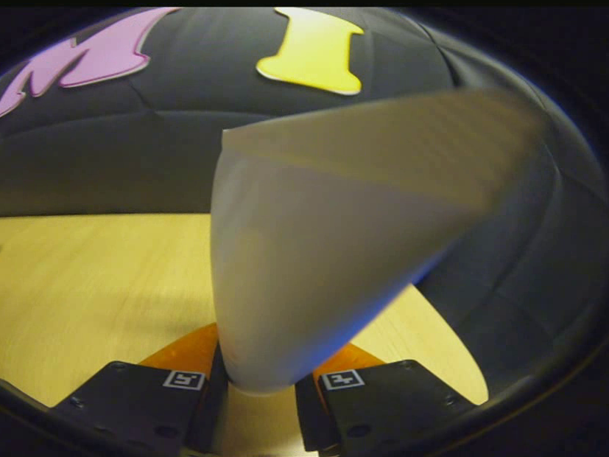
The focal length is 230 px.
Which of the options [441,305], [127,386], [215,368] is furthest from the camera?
[441,305]

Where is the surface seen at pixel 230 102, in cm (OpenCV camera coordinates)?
(-8.8, -20.2, 24.6)

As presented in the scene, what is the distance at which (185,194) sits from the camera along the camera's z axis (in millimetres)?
314

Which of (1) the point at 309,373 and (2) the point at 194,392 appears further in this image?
(1) the point at 309,373

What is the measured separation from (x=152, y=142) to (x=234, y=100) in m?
0.135

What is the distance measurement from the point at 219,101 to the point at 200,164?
0.116m

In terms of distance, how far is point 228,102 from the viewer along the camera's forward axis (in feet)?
0.804

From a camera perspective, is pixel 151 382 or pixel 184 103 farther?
pixel 184 103

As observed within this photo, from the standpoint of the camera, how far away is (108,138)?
19.6cm

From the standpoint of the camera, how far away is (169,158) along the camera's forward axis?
0.264m

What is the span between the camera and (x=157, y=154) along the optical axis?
9.91 inches

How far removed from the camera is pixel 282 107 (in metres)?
0.277

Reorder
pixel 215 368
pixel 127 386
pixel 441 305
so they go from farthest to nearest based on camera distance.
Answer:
pixel 441 305, pixel 215 368, pixel 127 386

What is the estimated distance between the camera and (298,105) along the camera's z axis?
11.11 inches

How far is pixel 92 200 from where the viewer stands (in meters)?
0.245

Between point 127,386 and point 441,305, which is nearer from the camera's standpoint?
point 127,386

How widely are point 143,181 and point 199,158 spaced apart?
101 millimetres

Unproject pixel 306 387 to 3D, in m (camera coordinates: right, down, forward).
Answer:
(0.005, 0.071, 0.067)

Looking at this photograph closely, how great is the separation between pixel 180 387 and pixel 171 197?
336mm

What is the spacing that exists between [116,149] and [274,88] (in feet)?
0.825

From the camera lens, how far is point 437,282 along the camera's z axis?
45.4 centimetres

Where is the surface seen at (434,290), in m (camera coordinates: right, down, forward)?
(0.339, 0.156, 0.458)

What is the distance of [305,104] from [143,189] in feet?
0.961
